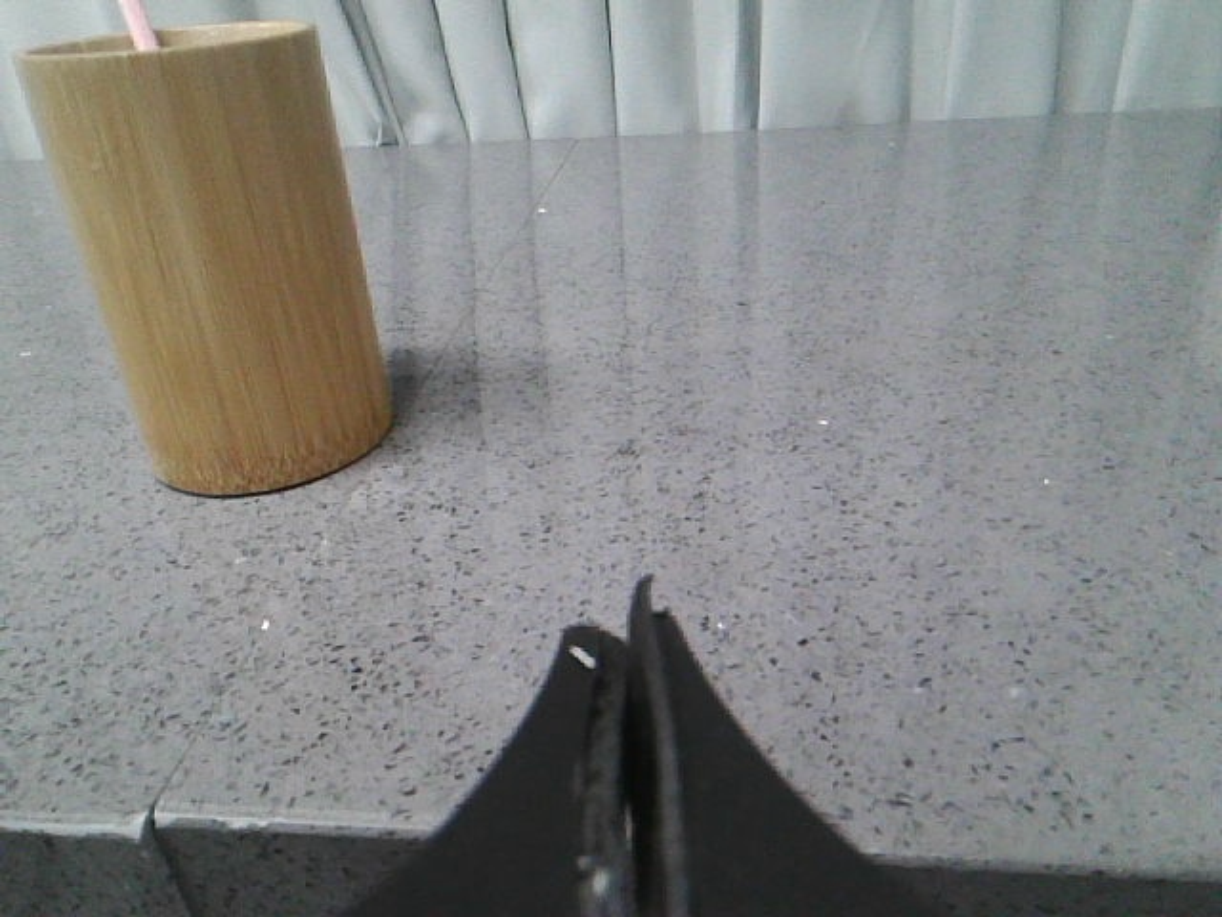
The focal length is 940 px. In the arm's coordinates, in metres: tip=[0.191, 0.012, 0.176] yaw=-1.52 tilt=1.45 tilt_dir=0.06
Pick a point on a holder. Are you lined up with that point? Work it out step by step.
Holder: at (207, 255)
Spot straight below the gripper: below the picture
Gap right in the picture ≈ -0.113 m
Gap up in the picture ≈ 0.166 m
Picture right, in the arm's axes = (cos(yaw), sin(yaw)) = (cos(-1.52), sin(-1.52)) = (0.051, -0.999)
Picture up, in the arm's axes = (-sin(yaw), cos(yaw)) = (0.999, 0.051)
Move = gap right × picture right + gap up × picture up = -0.113 × (0.051, -0.999) + 0.166 × (0.999, 0.051) = (0.160, 0.121) m
Target = tip + move = (0.191, 0.012) + (0.160, 0.121) = (0.351, 0.133) m
Distance to move = √(0.160² + 0.121²) = 0.201 m
Lined up (within 0.02 m)? 0.201 ≥ 0.02, so no
